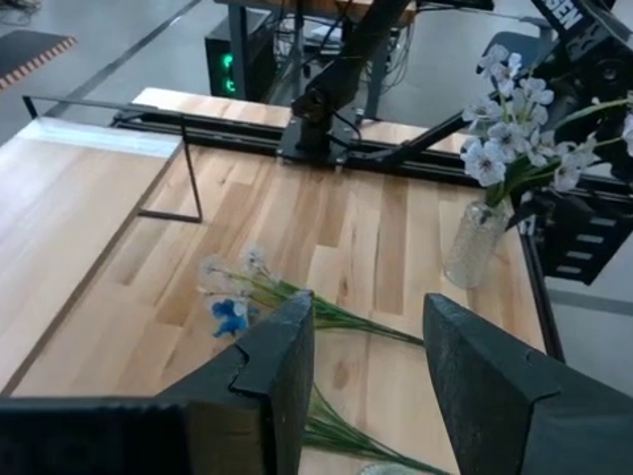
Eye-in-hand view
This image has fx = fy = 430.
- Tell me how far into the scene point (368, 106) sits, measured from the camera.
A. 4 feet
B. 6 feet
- B
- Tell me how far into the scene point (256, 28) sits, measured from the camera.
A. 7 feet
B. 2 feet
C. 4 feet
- A
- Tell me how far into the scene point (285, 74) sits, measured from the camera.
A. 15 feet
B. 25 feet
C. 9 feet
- C
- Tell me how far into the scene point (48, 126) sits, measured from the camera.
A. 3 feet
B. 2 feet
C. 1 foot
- B
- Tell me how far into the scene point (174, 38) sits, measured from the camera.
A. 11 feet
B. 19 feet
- A
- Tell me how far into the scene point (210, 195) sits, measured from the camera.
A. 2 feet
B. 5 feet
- A
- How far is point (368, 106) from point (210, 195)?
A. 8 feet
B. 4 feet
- B
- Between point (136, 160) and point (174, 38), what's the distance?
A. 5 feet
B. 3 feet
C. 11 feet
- C
